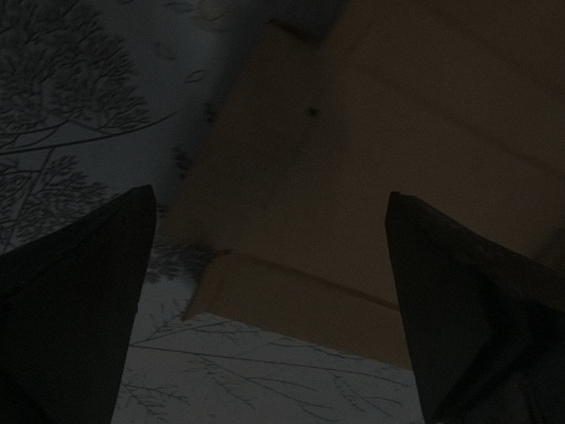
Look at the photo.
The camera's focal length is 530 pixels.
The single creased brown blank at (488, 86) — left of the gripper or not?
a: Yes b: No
b: No

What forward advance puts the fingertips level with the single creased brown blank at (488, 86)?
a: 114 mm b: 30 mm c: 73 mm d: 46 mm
d: 46 mm

